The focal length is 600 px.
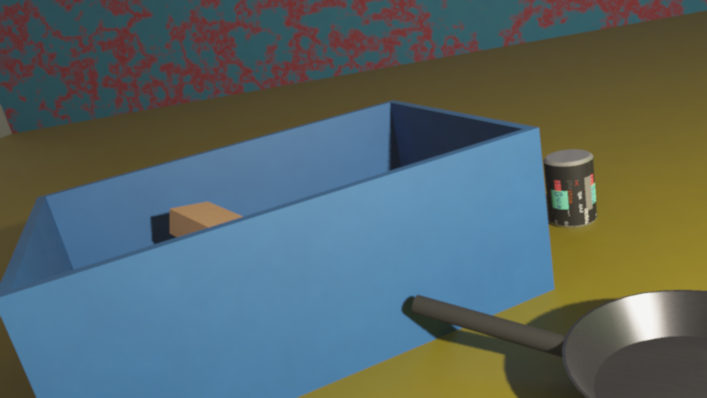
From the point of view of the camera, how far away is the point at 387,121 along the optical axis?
3.501 feet

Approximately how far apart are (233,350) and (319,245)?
144 mm

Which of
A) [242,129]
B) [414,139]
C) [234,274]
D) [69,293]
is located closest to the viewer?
[69,293]

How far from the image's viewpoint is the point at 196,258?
23.42 inches

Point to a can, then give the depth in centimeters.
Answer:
(570,188), 92.2 centimeters

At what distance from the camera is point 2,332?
0.994 meters

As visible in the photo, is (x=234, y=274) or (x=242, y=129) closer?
(x=234, y=274)

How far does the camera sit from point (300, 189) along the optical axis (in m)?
1.034

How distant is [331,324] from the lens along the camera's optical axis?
0.671 meters

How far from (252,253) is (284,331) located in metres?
0.098

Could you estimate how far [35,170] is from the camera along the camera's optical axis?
2.376m

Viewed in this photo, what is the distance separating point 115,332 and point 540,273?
510 millimetres

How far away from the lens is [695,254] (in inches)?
31.48

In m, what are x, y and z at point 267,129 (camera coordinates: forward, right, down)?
(2.239, -0.324, -0.259)

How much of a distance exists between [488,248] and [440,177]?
118mm

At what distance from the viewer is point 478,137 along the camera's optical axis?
0.824 metres

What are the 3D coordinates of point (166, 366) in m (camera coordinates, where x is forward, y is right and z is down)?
(0.609, -0.190, 0.171)

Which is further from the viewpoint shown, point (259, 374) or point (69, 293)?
point (259, 374)
